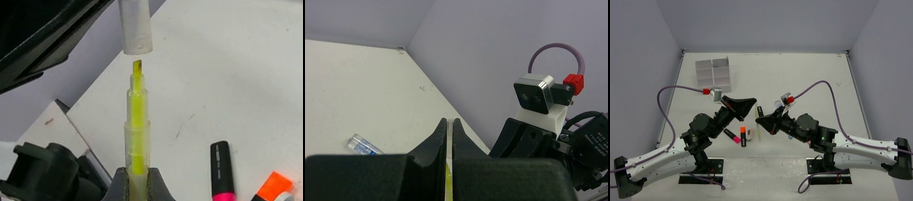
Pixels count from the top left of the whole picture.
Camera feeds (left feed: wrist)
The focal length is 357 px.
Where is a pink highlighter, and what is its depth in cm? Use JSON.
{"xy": [222, 195], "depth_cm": 40.3}
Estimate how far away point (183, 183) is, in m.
0.462
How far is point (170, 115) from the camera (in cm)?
53.6
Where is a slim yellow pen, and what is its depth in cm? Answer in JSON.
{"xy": [135, 118], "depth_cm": 13.4}
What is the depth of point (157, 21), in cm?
67.7
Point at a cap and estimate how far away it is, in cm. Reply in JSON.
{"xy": [137, 19], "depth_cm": 12.3}
